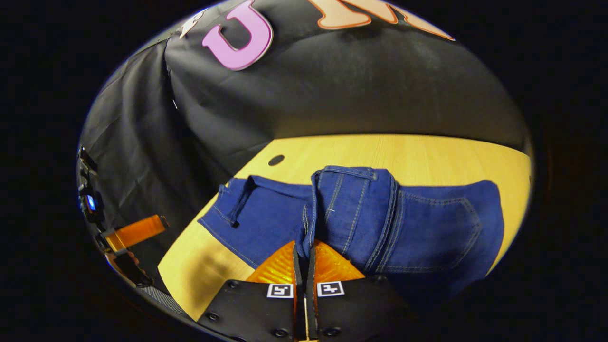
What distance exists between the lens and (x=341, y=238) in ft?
0.456

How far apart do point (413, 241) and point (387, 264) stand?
0.042 m

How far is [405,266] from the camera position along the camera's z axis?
0.106 meters

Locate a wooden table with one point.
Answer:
(427,156)

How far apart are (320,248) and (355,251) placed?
0.040 meters

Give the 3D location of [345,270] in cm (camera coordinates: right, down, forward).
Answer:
(2.7, 7.1, 7.9)

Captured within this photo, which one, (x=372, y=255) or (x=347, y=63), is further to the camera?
(x=347, y=63)

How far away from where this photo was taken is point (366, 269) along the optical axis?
0.111 meters

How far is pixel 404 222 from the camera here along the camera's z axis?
143 mm

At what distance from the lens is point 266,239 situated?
0.210 m

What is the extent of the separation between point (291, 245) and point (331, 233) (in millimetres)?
46

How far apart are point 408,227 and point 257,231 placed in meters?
0.219

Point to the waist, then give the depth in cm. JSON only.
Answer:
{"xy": [353, 199], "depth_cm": 16.7}

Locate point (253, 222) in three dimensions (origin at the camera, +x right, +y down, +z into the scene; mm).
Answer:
(-87, 92, 241)

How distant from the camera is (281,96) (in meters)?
0.320

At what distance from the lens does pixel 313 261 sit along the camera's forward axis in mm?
95

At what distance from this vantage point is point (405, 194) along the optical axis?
16.8cm

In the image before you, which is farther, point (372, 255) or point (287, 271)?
point (372, 255)

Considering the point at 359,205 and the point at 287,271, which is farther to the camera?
the point at 359,205
